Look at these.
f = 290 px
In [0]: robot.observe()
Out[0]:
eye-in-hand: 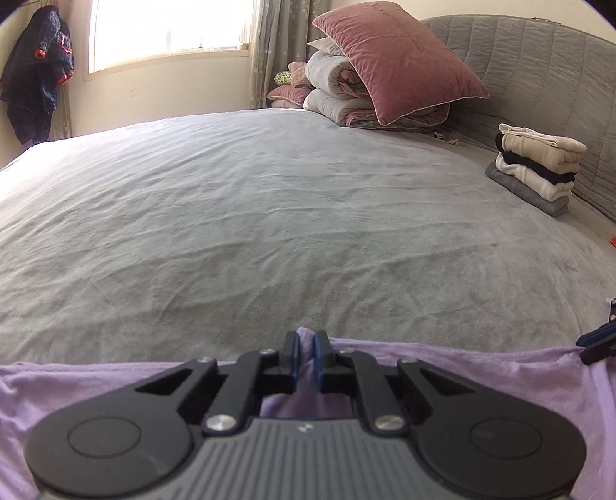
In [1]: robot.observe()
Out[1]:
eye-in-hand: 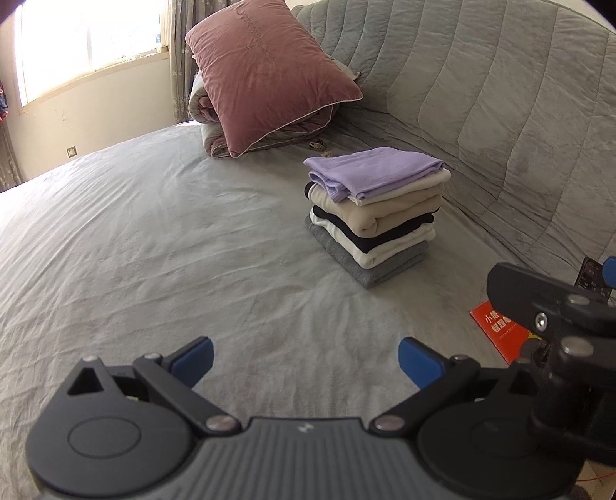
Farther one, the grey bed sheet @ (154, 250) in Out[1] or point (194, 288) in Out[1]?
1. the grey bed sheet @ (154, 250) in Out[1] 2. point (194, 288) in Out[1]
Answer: 1
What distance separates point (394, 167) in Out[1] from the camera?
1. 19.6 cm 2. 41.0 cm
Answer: 2
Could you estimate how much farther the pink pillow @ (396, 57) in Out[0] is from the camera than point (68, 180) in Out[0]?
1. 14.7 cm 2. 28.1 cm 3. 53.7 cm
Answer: 2
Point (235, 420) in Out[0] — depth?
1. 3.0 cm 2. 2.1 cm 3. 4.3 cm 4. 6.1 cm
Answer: 4
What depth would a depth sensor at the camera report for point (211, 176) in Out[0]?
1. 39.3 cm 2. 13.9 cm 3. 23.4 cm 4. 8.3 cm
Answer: 1
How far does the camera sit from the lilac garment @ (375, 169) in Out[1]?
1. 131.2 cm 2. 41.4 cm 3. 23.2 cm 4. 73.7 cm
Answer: 2
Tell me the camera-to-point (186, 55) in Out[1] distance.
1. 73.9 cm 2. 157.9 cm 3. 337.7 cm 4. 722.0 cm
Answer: 2
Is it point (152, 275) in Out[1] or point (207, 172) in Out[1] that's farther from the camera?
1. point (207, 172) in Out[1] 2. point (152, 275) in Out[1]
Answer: 1
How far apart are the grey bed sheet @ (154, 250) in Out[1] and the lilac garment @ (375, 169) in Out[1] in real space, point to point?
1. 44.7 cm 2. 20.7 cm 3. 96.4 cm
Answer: 1
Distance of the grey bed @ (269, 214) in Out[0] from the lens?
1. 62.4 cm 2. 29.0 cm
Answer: 2
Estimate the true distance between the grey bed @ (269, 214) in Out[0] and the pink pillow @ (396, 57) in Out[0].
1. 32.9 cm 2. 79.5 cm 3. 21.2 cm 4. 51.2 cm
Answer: 2
